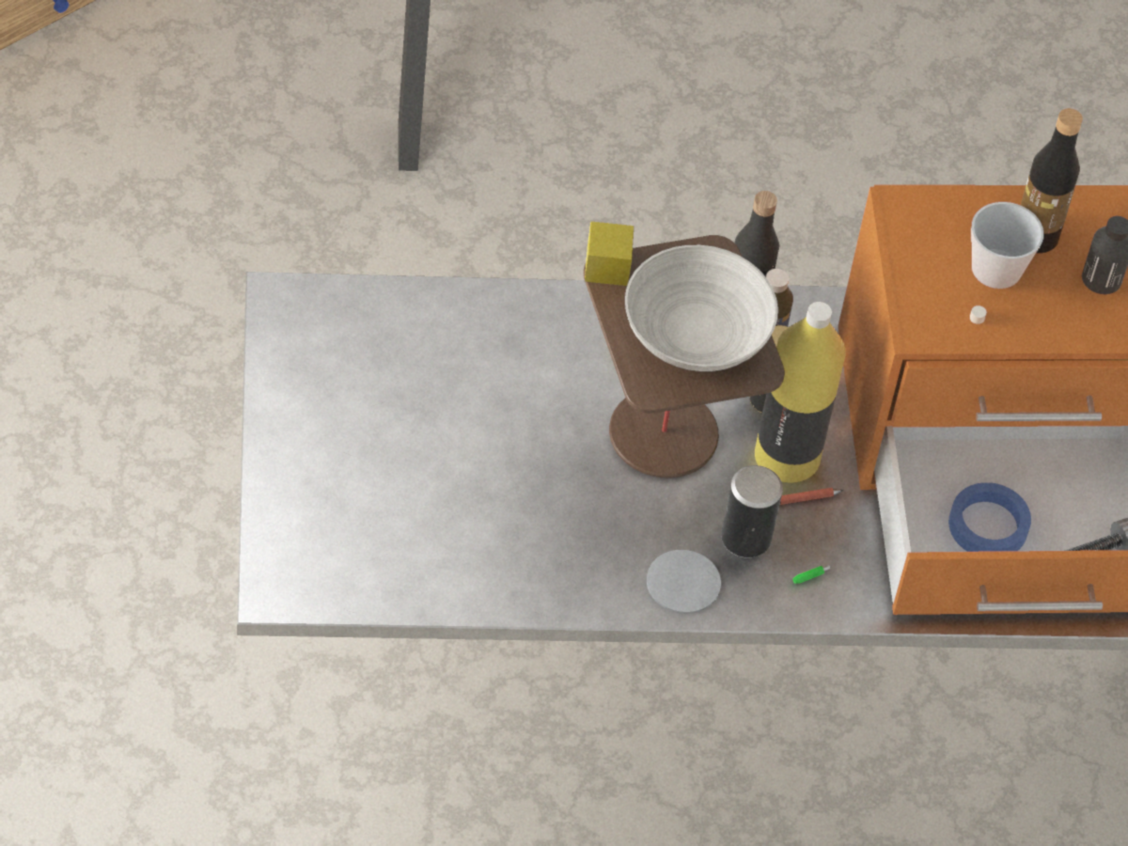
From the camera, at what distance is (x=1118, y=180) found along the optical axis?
6.31 meters

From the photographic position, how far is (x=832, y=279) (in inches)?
241.42

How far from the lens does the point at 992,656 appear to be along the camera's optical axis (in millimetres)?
5710

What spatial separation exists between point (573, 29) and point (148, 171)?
32.05 inches

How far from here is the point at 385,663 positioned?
5613 mm

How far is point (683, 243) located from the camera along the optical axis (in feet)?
15.38

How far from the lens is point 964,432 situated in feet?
15.80

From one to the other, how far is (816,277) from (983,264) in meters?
1.55

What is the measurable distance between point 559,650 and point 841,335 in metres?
0.96

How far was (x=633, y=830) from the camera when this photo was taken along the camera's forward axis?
5474 millimetres

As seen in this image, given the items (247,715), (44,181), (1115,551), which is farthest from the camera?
(44,181)

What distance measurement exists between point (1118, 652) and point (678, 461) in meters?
1.24

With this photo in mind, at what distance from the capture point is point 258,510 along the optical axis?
4688 millimetres

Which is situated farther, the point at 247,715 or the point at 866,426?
the point at 247,715

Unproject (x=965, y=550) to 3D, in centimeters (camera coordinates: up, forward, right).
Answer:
(-16.5, 472.2, 52.1)

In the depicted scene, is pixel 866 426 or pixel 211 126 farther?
pixel 211 126

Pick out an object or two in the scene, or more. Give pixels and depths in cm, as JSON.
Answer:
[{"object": "coaster", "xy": [683, 581], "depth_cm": 467.2}, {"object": "cap", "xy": [978, 315], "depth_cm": 457.7}]

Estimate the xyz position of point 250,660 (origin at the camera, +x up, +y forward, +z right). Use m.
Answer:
(-0.365, 5.597, -0.482)
